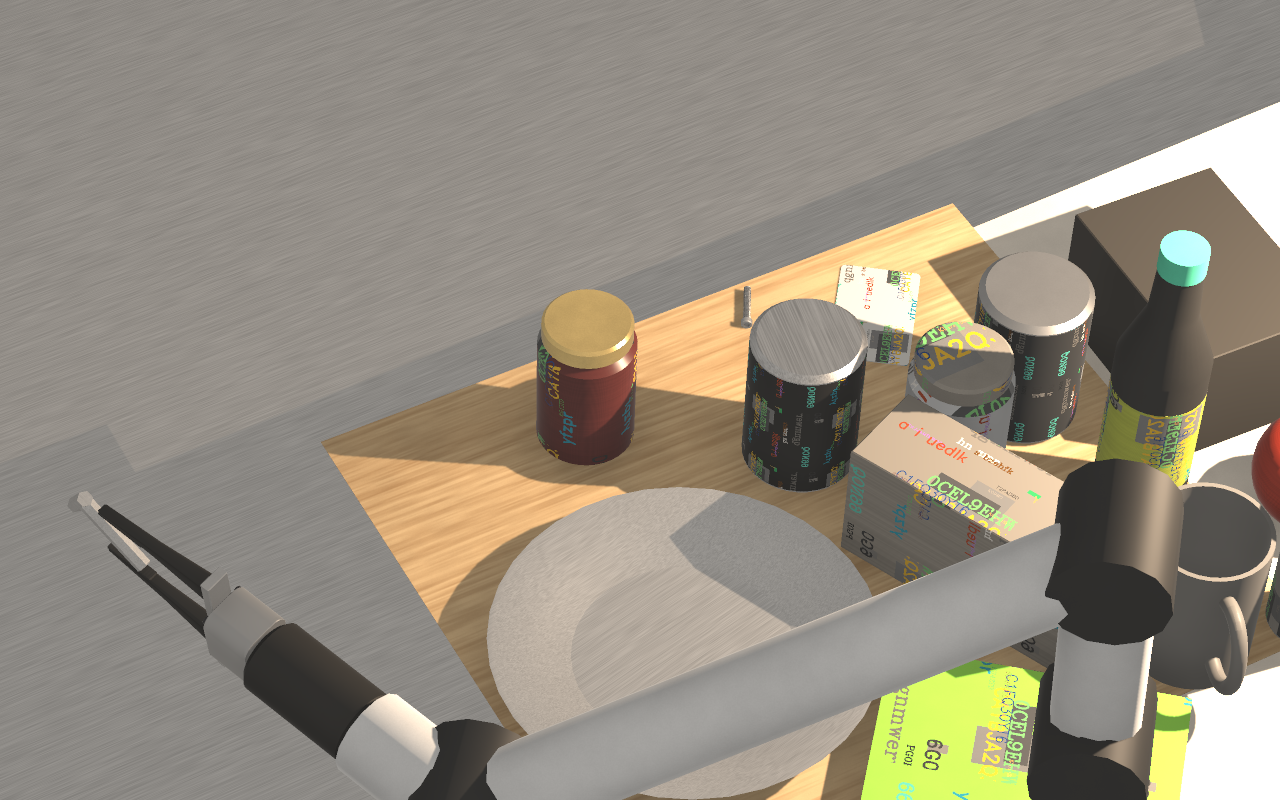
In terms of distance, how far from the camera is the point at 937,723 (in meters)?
2.135

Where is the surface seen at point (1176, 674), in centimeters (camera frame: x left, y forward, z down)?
(-32.7, 218.0, 16.8)

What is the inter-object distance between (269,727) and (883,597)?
1351mm

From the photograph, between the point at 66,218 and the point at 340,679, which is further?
the point at 66,218

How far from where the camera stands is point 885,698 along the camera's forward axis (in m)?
2.147

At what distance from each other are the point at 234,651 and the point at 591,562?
0.395m

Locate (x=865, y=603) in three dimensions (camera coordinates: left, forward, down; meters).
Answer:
(-0.114, 1.812, 0.103)

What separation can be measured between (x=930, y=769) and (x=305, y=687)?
1.416 feet

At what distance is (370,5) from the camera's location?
12.148 feet

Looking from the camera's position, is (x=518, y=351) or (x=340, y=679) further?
(x=518, y=351)

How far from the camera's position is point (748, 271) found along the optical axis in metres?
3.458

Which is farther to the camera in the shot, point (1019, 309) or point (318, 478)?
point (318, 478)

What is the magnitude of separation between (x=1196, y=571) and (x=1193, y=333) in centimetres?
16.2

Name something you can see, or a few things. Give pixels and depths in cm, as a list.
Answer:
- jar (586, 377): 222.9 cm
- card (881, 309): 239.7 cm

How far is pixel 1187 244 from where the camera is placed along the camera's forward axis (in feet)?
6.956

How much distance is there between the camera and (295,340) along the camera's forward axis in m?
3.380

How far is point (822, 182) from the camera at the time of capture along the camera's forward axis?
3.544 metres

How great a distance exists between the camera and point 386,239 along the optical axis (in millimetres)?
3474
